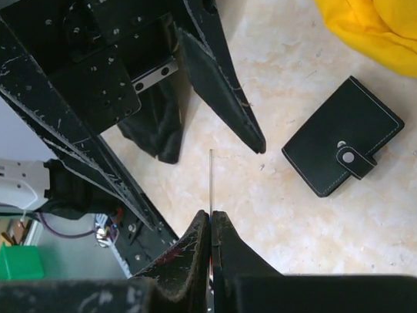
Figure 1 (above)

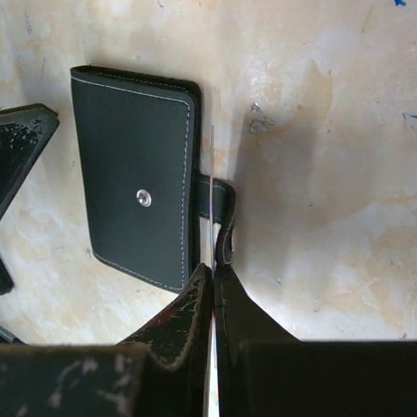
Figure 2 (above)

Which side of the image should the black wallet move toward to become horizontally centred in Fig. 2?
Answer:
right
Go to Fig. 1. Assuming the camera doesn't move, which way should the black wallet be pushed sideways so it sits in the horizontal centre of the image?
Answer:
left
